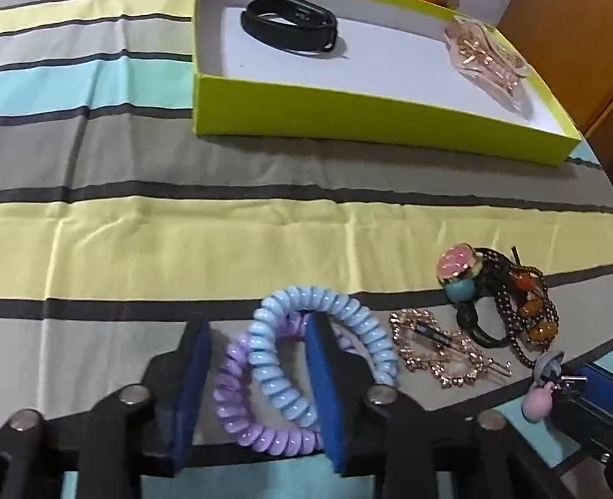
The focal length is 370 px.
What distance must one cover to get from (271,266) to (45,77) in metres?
0.172

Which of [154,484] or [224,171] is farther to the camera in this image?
[224,171]

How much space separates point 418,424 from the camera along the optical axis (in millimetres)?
73

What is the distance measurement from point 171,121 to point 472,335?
0.173 m

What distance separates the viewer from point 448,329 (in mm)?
154

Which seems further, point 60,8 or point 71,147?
point 60,8

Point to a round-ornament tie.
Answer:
(461, 274)

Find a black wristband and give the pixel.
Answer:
[290,23]

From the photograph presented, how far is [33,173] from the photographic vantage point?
133 millimetres

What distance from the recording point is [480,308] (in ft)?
0.536

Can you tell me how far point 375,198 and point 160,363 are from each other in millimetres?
124

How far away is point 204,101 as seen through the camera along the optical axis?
14.7 centimetres

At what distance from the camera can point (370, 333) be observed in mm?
137

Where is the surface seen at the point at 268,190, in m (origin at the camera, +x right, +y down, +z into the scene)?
(-0.016, -0.025, 0.161)

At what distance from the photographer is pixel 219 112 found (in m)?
0.154

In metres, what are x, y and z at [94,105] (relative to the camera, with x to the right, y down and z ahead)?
(-0.107, -0.074, 0.158)

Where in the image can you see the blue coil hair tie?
(279,356)

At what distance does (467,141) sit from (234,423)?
0.628 feet

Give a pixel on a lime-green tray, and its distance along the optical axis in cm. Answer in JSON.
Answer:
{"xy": [358, 116], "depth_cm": 17.1}

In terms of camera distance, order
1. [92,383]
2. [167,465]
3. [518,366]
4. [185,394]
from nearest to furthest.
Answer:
[167,465] < [185,394] < [92,383] < [518,366]

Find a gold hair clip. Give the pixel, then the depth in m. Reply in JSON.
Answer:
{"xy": [436, 349], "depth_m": 0.147}

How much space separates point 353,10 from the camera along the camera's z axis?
0.841 feet
